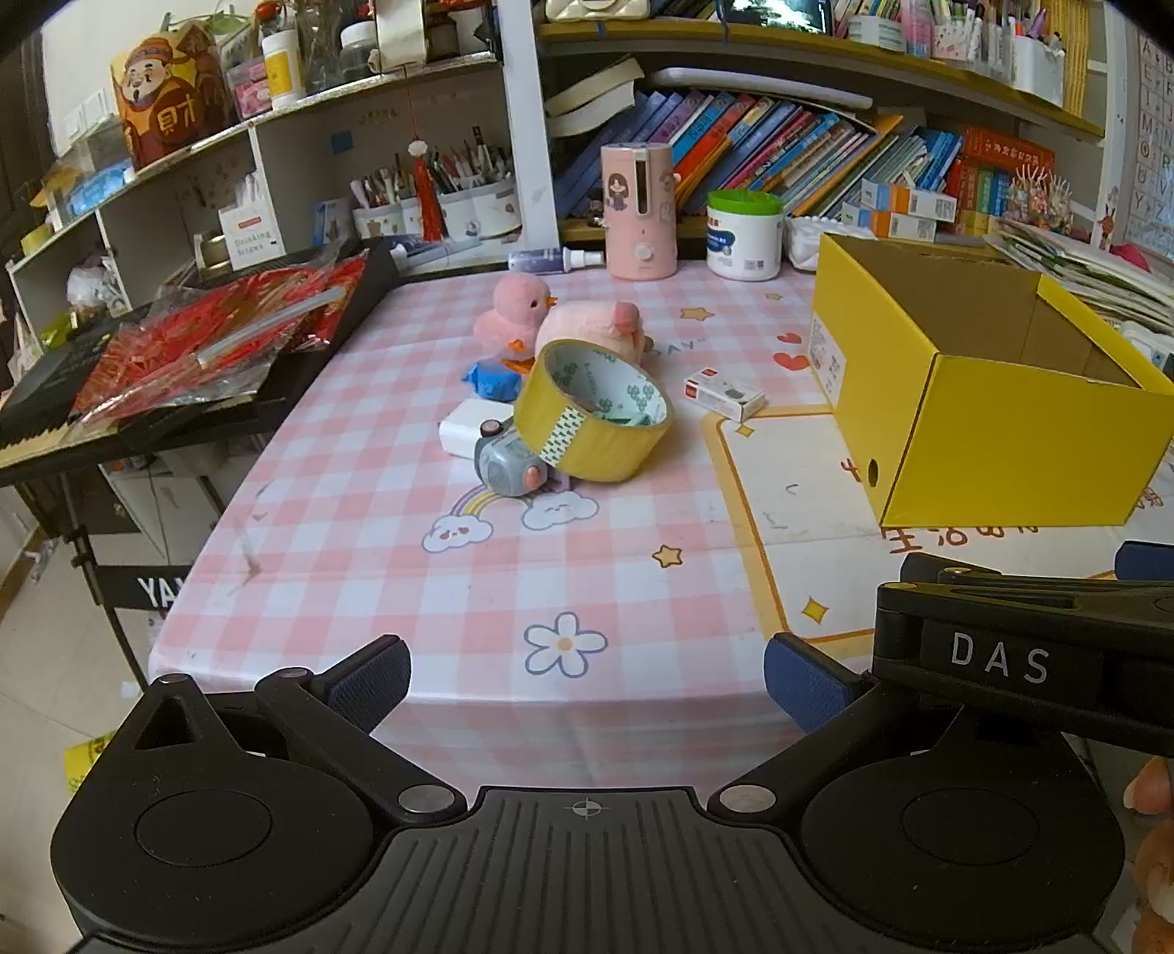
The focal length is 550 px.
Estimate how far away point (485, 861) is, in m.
0.05
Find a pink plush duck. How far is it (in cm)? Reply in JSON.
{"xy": [513, 312], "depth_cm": 42.1}
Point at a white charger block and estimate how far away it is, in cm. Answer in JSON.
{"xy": [464, 428], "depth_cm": 36.2}
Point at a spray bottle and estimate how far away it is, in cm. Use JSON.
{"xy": [555, 259], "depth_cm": 63.9}
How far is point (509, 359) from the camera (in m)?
0.45
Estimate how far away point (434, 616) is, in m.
0.28
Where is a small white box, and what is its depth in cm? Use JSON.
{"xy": [723, 394], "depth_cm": 38.9}
